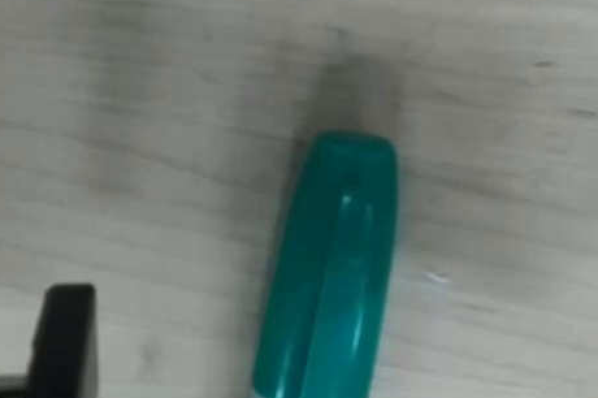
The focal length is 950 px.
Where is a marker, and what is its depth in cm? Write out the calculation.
Pixel: (328, 297)
Edges: (260, 320), (378, 343)
Apparent size = √((378 − 260)² + (343 − 320)²) = 120 px
Actual size ≈ 2.1 cm
Distance = focal length × actual size / apparent size = 950 × 2.1 / 120 = 16.6 cm
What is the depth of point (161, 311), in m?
0.186
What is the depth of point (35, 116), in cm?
17.2
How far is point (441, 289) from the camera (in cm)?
18.4
